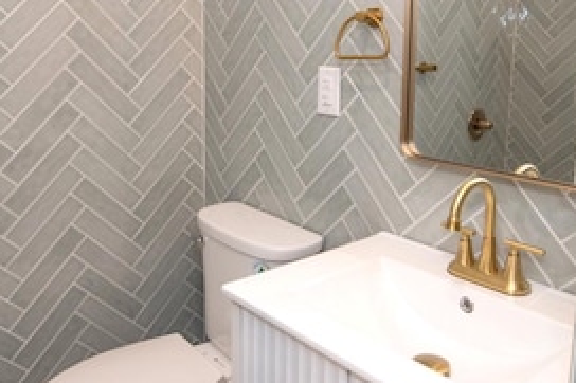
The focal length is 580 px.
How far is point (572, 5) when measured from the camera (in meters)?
1.09

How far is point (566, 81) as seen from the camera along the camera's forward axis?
1123 mm

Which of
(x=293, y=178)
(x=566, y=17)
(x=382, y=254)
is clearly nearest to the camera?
(x=566, y=17)

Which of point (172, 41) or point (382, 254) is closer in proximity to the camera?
point (382, 254)

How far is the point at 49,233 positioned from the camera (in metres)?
1.70

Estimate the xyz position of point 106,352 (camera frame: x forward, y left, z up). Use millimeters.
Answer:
(1721, 529, -457)

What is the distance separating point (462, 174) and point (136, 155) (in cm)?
102

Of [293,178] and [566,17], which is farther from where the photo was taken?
[293,178]

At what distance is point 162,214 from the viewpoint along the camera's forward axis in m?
1.94

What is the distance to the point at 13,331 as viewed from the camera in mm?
1694

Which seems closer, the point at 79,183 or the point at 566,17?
the point at 566,17

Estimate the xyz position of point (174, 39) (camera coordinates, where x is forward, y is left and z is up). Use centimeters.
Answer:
(184, 37, 50)

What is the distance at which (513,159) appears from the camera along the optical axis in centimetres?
121

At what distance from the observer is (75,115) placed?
167 cm

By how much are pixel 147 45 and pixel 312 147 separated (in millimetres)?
634

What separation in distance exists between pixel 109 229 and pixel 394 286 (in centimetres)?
96

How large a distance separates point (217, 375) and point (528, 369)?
760 millimetres

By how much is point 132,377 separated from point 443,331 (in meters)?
0.78

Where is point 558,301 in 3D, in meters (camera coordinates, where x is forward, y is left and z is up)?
(1.15, -0.50, -0.20)

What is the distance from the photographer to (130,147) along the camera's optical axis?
181 centimetres

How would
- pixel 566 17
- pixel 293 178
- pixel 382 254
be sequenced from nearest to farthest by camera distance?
pixel 566 17, pixel 382 254, pixel 293 178

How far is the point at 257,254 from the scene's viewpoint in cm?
157

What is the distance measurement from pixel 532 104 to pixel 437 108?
210 millimetres
